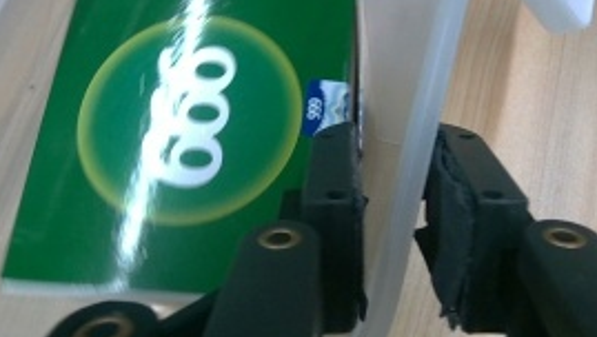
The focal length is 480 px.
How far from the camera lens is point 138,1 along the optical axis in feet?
0.436

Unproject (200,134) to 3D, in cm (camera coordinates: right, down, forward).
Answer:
(-2.3, -0.8, 11.8)

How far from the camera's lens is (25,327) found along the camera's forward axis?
19.7cm

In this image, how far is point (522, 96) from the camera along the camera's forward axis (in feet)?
0.609

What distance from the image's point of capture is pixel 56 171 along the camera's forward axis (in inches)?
4.80

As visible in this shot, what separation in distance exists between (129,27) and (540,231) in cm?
11.0

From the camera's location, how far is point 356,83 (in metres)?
0.109

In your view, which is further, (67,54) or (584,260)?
(67,54)

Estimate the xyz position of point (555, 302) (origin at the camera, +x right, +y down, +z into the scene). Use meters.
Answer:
(0.033, 0.017, 0.058)

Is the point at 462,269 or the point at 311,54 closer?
the point at 462,269

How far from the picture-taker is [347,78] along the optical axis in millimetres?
109

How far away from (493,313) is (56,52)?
8.96 inches

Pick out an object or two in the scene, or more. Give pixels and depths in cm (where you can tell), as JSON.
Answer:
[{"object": "clear plastic storage box", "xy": [411, 178]}, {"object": "green medicine box", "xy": [189, 123], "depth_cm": 11.9}]

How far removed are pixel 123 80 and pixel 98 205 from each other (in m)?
0.032

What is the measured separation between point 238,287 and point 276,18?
0.266 feet

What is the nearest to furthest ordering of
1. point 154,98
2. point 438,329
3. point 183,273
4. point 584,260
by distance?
1. point 584,260
2. point 183,273
3. point 154,98
4. point 438,329

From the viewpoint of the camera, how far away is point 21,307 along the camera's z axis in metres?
0.200

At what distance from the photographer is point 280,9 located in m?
0.126
